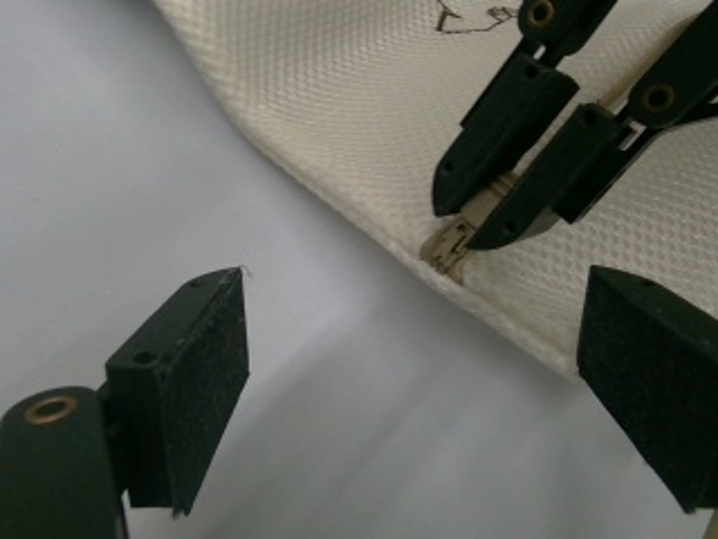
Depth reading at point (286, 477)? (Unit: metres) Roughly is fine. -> 0.12 metres
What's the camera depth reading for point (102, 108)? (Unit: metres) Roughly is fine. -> 0.17 metres
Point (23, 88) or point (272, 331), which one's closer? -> point (272, 331)
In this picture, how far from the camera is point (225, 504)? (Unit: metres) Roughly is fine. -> 0.12 metres
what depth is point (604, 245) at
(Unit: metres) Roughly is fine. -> 0.16 metres
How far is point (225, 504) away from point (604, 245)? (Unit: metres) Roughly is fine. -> 0.14 metres
